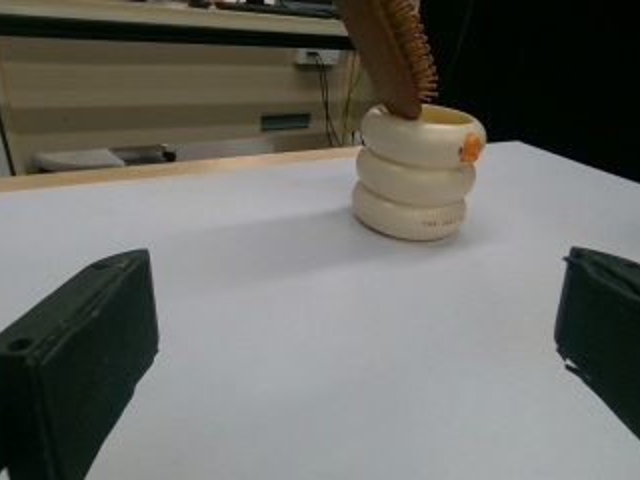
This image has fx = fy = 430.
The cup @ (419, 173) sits 33.9 cm from the camera.
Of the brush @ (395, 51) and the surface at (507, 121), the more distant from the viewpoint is the surface at (507, 121).
